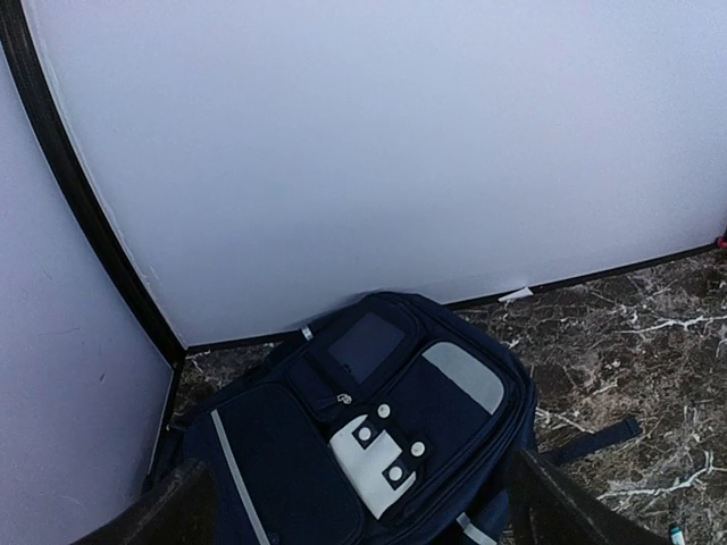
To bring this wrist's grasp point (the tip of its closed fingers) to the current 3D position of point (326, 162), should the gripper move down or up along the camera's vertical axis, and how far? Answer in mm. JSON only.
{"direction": "up", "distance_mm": 193}

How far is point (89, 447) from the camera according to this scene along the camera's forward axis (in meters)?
0.388

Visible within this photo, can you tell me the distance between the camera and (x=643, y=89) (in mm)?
416

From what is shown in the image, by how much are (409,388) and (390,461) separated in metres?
0.080

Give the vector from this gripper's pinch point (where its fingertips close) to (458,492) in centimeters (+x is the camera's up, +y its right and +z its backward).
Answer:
(-14.2, 9.2, -21.2)

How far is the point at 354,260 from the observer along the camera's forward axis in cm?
57.1

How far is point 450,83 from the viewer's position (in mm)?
420

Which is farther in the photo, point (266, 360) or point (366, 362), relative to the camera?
point (266, 360)

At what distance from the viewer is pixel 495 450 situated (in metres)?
0.310

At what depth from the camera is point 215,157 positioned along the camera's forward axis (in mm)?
457

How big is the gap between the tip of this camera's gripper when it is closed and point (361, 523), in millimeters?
281

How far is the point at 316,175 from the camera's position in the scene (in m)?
0.485

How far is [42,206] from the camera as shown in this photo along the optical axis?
381 mm

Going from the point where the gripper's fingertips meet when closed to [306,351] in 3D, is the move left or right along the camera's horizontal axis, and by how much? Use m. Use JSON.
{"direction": "left", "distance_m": 0.065}

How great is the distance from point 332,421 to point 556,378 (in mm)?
303

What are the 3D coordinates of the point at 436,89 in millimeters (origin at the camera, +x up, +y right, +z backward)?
(221, 99, -424)

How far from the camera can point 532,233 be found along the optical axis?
563 millimetres

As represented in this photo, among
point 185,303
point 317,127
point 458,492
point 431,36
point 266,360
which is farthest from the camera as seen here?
point 185,303

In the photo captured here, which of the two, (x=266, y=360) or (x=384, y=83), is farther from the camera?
(x=266, y=360)

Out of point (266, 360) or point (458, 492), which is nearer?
point (458, 492)

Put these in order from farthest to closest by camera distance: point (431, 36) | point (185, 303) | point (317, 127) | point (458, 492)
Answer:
point (185, 303), point (317, 127), point (431, 36), point (458, 492)

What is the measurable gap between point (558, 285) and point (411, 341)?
1.082 ft

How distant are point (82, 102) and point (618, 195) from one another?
801 millimetres

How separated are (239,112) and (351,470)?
0.418 metres

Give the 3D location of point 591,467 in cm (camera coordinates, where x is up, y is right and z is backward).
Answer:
(-22.6, 27.8, -35.9)

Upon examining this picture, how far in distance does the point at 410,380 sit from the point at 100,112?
498 millimetres

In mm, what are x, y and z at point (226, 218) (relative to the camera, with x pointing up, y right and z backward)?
(76, -174, -513)
